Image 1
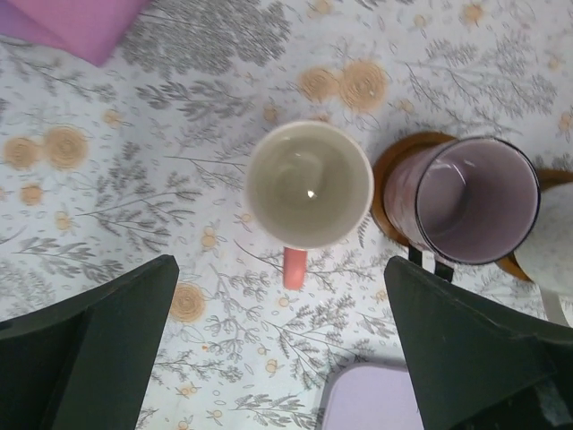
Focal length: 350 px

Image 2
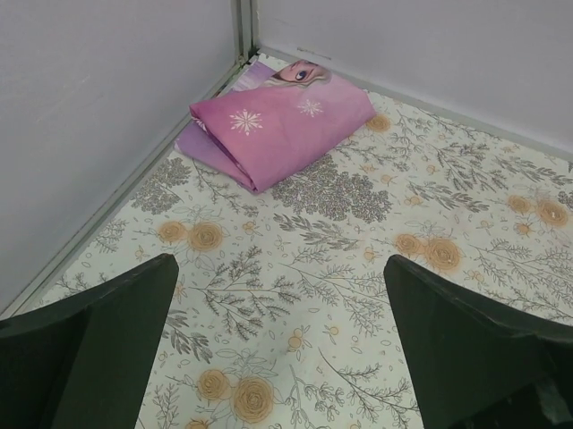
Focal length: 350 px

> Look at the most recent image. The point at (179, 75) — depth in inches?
roughly 19.2 inches
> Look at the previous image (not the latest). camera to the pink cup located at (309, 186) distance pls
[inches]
roughly 12.5 inches
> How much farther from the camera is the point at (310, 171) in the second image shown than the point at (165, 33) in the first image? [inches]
6.1 inches
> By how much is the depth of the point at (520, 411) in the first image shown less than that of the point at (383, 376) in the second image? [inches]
10.5 inches
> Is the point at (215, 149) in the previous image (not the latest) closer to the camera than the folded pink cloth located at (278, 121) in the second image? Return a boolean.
true
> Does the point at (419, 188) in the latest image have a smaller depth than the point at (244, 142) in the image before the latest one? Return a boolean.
false
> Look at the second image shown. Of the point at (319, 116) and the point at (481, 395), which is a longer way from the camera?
the point at (319, 116)
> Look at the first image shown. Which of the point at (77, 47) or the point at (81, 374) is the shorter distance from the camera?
the point at (81, 374)
